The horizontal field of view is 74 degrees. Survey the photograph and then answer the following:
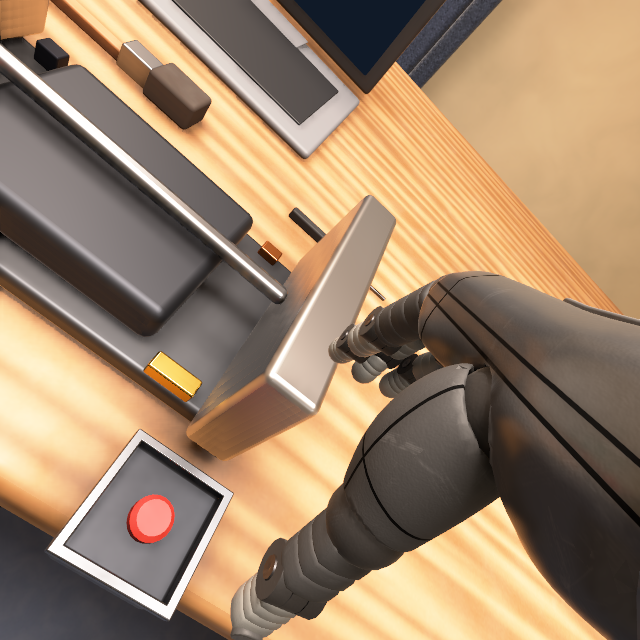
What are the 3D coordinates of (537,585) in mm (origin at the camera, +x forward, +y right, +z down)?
(497, 256, 312)

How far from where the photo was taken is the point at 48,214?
0.279 metres

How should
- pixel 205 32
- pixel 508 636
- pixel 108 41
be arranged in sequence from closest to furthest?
pixel 508 636, pixel 108 41, pixel 205 32

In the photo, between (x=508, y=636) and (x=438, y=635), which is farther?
(x=508, y=636)

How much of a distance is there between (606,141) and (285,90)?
200.7 centimetres

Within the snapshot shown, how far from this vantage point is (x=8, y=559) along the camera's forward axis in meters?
0.817

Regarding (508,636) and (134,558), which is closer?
(134,558)

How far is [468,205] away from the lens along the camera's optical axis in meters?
0.954

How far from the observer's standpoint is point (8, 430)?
0.262m

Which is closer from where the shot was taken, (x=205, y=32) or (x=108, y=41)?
(x=108, y=41)

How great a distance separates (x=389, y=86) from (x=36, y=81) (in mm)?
885

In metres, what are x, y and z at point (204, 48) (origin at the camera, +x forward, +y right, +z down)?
(0.567, -0.155, -0.364)

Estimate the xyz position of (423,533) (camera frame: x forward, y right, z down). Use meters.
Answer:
(0.080, 0.020, 0.040)

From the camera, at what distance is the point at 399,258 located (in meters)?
0.655

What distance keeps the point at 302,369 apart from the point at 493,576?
387mm

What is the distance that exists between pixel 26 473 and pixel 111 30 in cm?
49.5

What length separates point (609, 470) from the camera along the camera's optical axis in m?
0.049

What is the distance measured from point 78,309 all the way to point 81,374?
0.047 m

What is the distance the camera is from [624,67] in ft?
5.916

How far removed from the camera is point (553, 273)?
43.63 inches

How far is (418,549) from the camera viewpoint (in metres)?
0.414

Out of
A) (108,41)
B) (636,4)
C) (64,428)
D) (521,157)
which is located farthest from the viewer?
(521,157)

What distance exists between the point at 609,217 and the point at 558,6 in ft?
3.361
